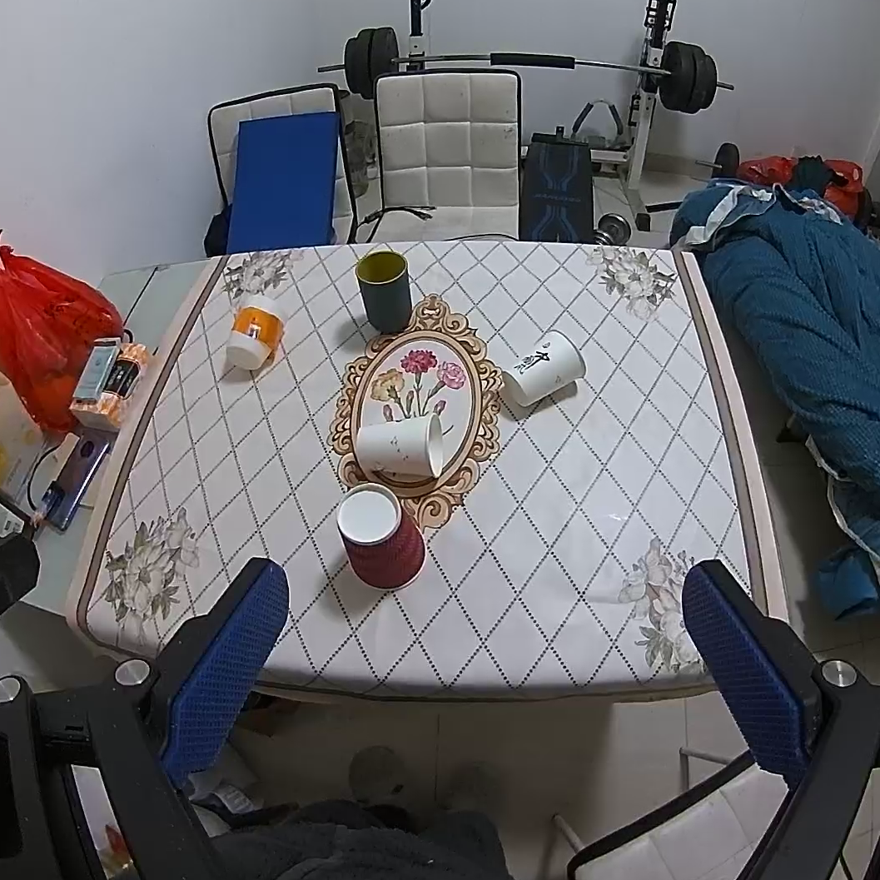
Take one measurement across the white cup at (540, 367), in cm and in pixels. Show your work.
Actual size ≈ 10.2 cm
Opposite edges: (504, 387), (576, 348)
Size in the image = √((576 − 504)² + (387 − 348)²) = 82 px
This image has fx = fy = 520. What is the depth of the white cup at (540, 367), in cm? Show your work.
Depth = focal length × actual size ÷ size in the image = 520 × 10.2 ÷ 82 = 64.7 cm
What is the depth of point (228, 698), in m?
0.09
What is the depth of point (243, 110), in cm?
115.1
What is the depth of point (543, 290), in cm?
78.8
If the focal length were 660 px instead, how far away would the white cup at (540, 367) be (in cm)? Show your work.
Depth = focal length × actual size ÷ size in the image = 660 × 10.2 ÷ 82 = 82.1 cm
